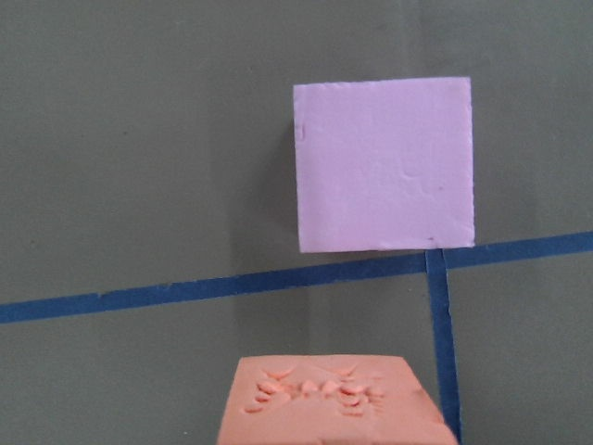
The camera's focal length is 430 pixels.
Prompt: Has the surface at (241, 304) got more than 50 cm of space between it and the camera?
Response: No.

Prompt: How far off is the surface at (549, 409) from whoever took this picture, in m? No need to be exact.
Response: About 0.22 m.

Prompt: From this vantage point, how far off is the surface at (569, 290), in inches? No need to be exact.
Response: About 8 in.

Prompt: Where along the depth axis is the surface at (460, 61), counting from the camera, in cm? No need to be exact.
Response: About 21 cm.

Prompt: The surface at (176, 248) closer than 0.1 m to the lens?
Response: No.

